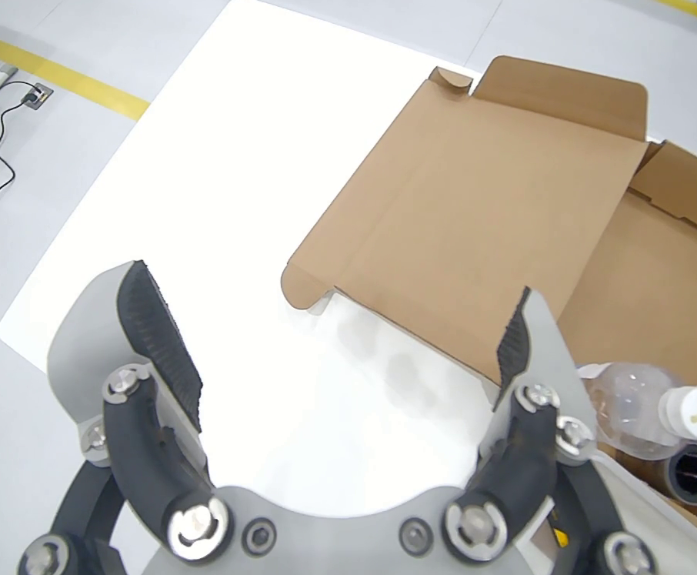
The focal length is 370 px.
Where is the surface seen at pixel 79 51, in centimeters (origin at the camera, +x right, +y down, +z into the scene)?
(-123.2, -108.0, 158.1)

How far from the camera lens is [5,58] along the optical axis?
1.61 m

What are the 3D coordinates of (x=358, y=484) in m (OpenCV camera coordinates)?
(0.010, 0.200, 0.376)

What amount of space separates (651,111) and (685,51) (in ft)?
1.26

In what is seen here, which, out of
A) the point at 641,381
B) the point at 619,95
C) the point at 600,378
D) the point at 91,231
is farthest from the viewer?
the point at 91,231

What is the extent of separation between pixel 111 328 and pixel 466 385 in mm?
362

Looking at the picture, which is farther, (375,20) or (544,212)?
(375,20)

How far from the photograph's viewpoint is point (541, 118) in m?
0.41

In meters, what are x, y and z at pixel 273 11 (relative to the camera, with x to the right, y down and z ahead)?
(-0.114, -0.420, 0.537)

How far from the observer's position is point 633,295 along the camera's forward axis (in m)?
0.39

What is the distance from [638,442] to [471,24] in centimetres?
179.6

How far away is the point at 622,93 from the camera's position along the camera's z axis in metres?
0.35

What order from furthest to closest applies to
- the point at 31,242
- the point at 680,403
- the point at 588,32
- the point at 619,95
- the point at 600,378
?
1. the point at 588,32
2. the point at 31,242
3. the point at 619,95
4. the point at 600,378
5. the point at 680,403

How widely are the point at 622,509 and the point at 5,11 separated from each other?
2.98 meters

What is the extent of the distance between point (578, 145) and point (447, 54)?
1.36m

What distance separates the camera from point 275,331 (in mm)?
420

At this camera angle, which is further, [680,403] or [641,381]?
[641,381]

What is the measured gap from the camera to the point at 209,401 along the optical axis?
0.41 meters

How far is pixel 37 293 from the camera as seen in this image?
1.492ft

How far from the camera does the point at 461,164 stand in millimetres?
422

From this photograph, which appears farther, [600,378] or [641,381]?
[600,378]

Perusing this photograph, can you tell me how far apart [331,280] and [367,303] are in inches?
1.95

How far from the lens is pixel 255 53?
0.52 metres
